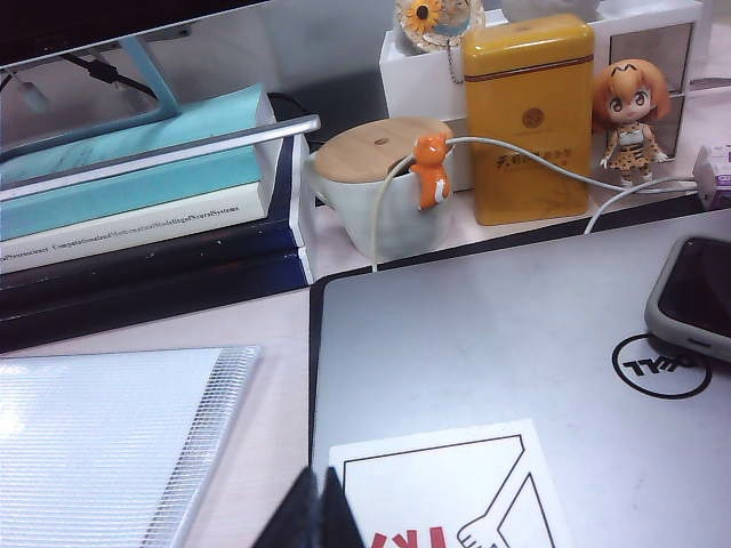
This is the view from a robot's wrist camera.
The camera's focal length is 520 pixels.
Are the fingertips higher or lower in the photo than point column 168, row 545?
higher
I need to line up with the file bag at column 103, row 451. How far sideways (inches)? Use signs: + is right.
-5.7
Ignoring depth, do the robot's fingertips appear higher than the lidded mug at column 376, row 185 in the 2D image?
no
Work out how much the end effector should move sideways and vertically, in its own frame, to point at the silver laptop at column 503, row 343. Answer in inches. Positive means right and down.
2.9, 3.5
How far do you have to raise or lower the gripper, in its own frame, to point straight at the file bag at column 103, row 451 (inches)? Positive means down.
6.2
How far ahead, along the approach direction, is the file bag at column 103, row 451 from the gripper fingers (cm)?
13.2
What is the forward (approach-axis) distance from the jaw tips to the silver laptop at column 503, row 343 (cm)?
14.8
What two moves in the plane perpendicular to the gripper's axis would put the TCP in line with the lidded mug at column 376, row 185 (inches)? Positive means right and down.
0.2, 2.0
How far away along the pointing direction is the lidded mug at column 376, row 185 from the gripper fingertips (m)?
0.264
